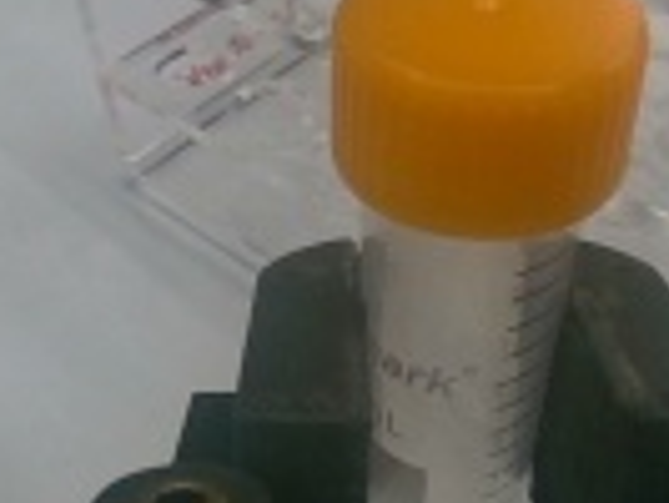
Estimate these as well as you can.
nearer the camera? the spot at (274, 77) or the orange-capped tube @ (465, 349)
orange-capped tube @ (465, 349)
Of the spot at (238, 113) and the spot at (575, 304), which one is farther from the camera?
spot at (238, 113)
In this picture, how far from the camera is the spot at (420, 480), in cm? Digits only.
8.7
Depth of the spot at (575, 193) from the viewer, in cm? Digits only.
6.5
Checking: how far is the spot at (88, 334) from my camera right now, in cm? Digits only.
23.8
